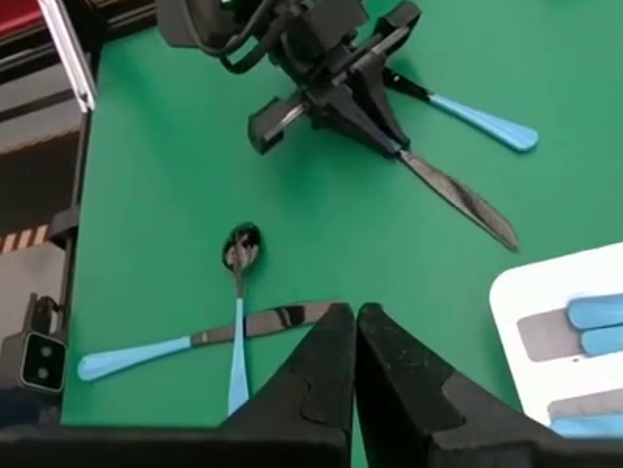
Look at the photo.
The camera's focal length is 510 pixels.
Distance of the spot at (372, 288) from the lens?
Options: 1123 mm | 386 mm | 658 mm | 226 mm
386 mm
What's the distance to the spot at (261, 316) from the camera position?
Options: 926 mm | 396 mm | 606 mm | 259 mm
396 mm
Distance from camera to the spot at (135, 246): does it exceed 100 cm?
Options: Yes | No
No
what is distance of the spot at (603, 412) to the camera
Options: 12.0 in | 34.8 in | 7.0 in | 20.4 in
12.0 in
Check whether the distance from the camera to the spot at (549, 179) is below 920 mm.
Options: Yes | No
Yes
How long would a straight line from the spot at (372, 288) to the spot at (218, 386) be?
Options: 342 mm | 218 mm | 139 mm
139 mm
